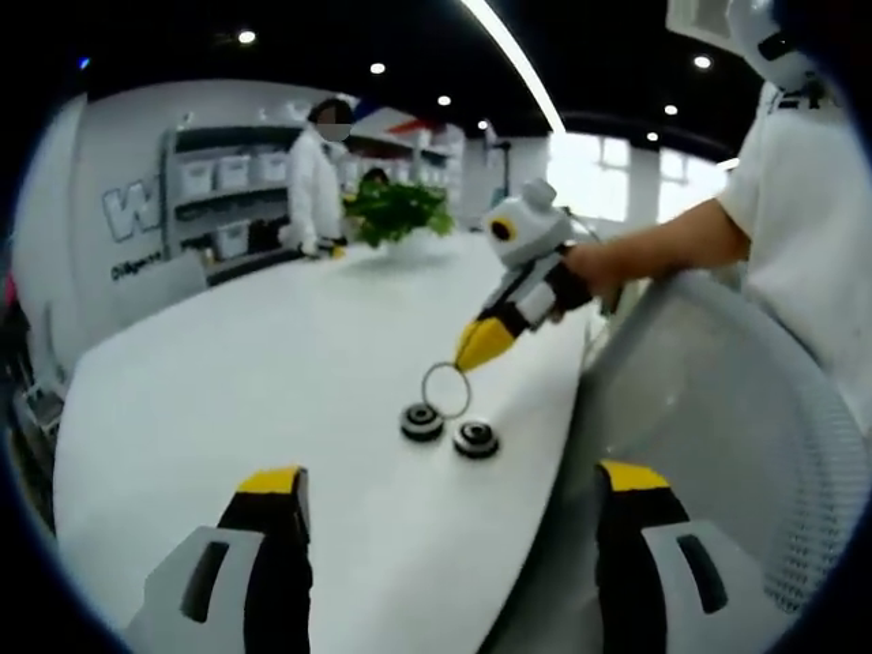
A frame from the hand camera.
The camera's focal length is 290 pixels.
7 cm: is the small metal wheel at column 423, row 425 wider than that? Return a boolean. false
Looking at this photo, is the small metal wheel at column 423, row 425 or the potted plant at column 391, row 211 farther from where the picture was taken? potted plant
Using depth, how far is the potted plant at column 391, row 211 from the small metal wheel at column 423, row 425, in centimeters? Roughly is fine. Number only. 75
